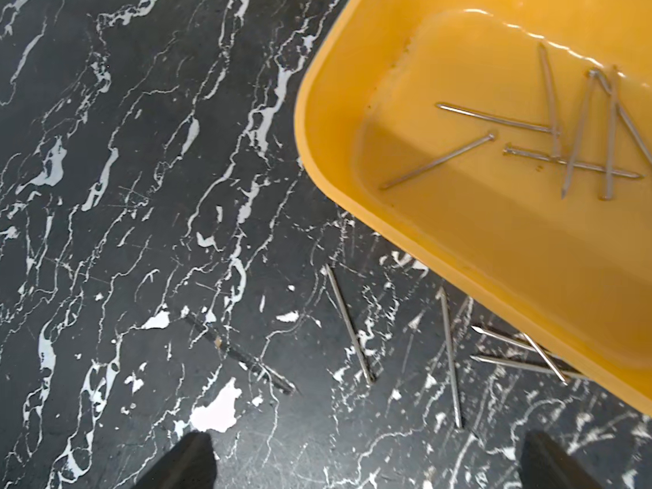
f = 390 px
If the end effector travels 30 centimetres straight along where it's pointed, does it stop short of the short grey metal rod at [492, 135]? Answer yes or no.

no

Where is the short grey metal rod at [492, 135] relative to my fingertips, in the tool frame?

7.5 centimetres right / 3.0 centimetres up / 17.5 centimetres forward

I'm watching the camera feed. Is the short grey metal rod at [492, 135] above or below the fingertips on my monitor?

above

